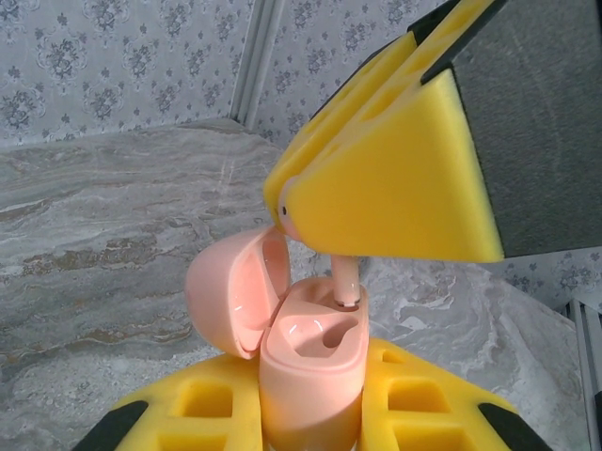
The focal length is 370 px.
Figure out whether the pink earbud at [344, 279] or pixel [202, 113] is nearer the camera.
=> pink earbud at [344, 279]
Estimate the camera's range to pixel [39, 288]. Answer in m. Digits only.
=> 0.311
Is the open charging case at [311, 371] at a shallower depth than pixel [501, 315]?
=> yes
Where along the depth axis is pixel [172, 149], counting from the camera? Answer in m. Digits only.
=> 0.587
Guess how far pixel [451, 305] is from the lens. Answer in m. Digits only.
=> 0.483
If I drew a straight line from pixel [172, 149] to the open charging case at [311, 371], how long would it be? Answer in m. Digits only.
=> 0.581
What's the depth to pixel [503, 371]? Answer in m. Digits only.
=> 0.413
